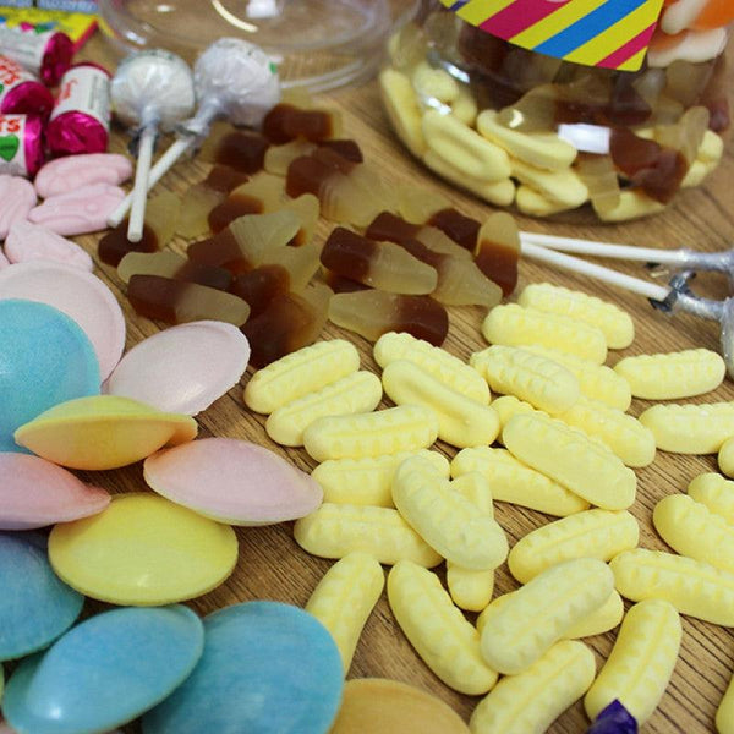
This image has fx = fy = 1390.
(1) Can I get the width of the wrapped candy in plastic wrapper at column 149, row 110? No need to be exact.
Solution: ~2 cm
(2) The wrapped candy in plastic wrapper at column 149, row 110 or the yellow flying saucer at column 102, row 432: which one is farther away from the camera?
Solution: the wrapped candy in plastic wrapper
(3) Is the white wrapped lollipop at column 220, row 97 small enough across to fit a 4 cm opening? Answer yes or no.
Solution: yes
